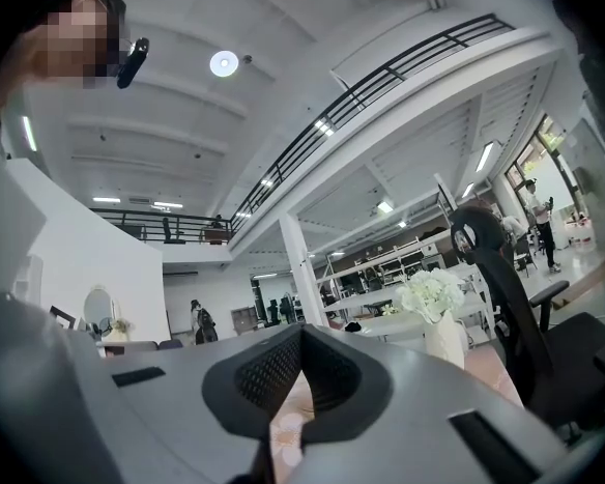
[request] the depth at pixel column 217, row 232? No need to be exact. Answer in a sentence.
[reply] I'd say 429 cm.
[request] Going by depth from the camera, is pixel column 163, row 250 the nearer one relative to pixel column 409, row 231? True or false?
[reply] true
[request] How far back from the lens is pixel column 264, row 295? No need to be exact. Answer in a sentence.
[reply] It's roughly 610 cm from the lens.
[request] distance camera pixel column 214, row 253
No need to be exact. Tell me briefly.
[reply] Looks like 388 cm.
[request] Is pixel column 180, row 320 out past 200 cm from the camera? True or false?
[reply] true
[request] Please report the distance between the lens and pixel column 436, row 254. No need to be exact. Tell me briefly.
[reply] 172 cm, roughly.
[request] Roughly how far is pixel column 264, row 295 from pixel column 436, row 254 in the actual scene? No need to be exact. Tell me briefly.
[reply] 589 cm
